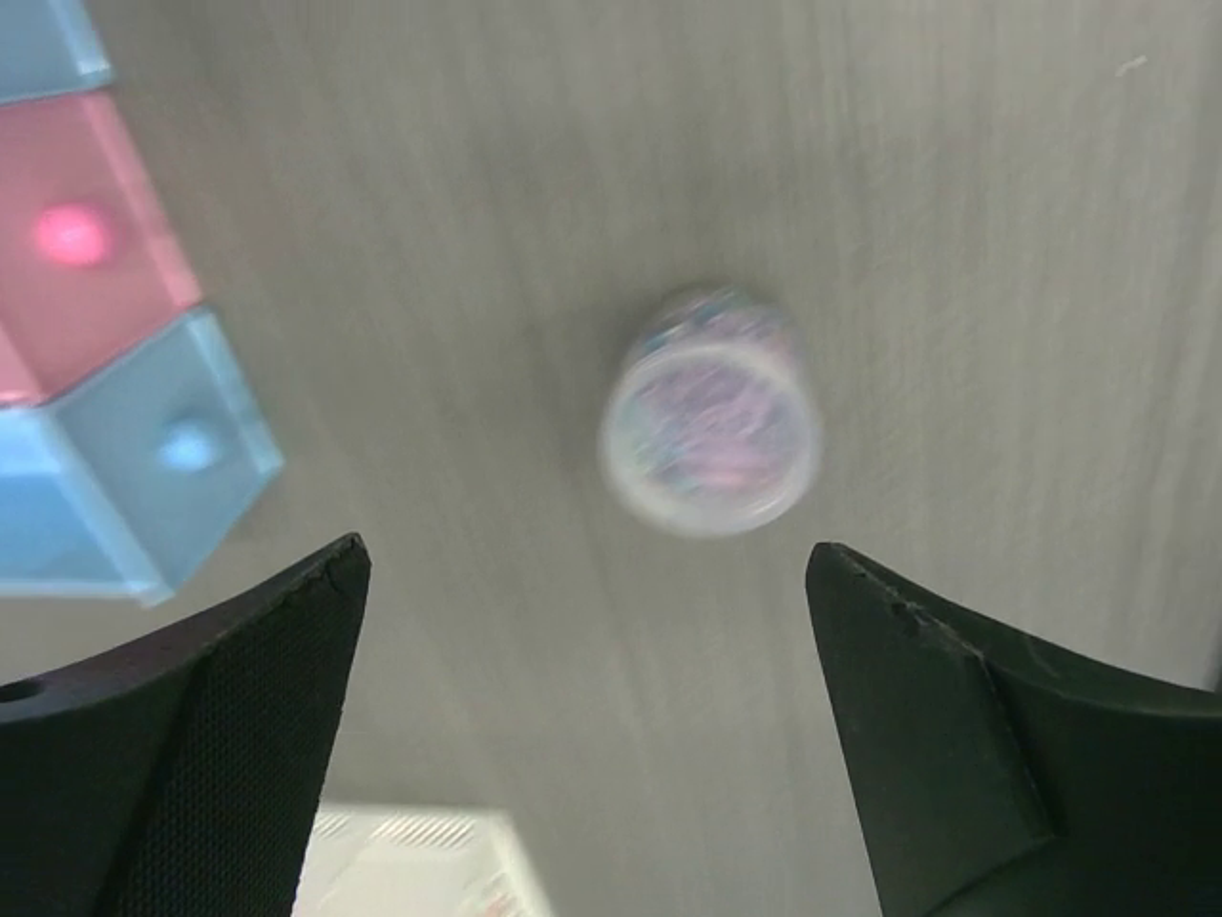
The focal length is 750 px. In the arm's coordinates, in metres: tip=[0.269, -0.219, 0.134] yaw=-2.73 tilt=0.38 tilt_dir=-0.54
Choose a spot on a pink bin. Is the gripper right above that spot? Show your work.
Pink bin: at (96, 272)
Spot straight below the gripper: (654, 394)
Error right in the image ≈ -0.178 m
Error up in the image ≈ 0.019 m
Image right, in the arm's axes = (cos(yaw), sin(yaw)) = (cos(-2.73), sin(-2.73)) = (-0.916, -0.400)
Image up, in the arm's axes = (-sin(yaw), cos(yaw)) = (0.400, -0.916)
Move = error right · image right + error up · image up = -0.178 · (-0.916, -0.400) + 0.019 · (0.400, -0.916) = (0.171, 0.054) m
Target = tip + move = (0.269, -0.219) + (0.171, 0.054) = (0.440, -0.165) m
Length of the move = √(0.171² + 0.054²) = 0.179 m
Lined up (within 0.02 m)? 0.179 ≥ 0.02, so no
